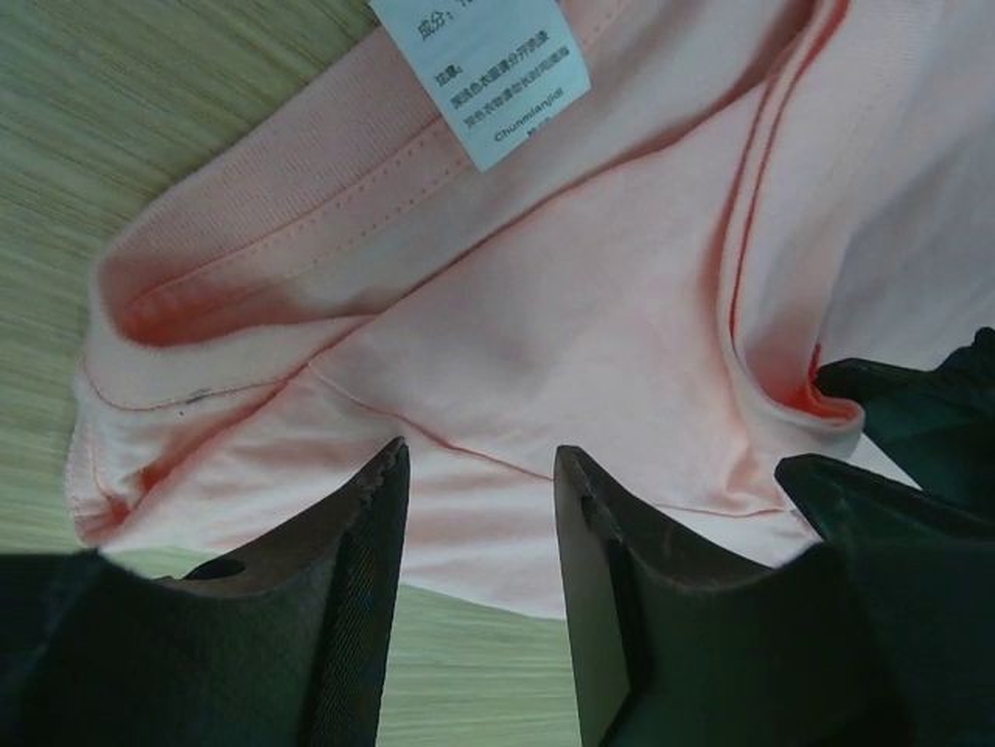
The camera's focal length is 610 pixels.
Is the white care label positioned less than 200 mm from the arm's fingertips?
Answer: Yep
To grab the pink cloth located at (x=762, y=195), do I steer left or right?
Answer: right
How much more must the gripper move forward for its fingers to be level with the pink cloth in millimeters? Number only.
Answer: 40
